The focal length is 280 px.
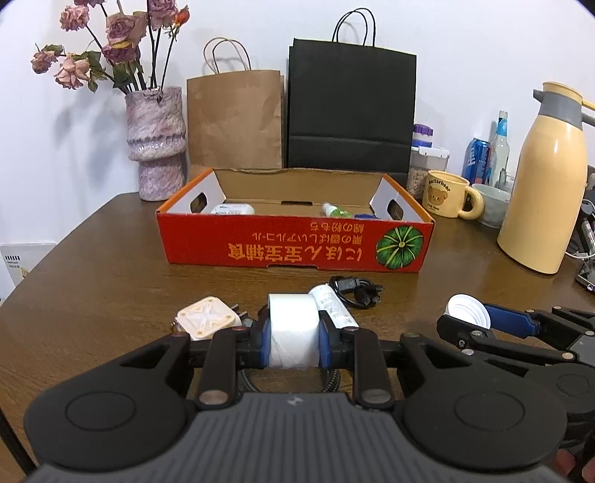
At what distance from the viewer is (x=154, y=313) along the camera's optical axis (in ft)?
0.833

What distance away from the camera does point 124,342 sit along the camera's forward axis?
21.5 centimetres

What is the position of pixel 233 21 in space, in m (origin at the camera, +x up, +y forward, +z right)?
(0.511, 0.458, -0.140)

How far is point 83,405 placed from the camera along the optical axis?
4.3 cm

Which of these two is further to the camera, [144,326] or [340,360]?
[144,326]

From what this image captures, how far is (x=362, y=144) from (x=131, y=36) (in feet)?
1.604

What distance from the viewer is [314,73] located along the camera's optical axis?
449mm

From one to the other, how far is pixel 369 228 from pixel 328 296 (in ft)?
0.325

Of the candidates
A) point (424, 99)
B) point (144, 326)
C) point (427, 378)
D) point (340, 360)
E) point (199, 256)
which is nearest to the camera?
point (427, 378)

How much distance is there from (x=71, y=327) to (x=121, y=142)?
0.538 metres

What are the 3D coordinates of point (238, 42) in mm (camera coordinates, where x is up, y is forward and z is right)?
(440, 464, -124)

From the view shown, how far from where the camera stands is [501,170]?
608 mm

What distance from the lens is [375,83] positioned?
457 mm

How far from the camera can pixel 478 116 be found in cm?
59.2

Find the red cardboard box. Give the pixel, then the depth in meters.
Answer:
(294, 245), 0.313 meters

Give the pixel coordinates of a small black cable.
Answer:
(355, 292)

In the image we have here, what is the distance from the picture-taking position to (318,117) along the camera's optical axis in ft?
1.604

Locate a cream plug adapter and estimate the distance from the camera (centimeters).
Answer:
[206, 321], 20.5 centimeters

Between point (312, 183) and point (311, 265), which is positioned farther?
point (312, 183)

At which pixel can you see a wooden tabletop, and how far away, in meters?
(93, 282), 0.286 meters

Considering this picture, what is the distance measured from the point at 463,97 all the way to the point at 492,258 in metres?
0.486
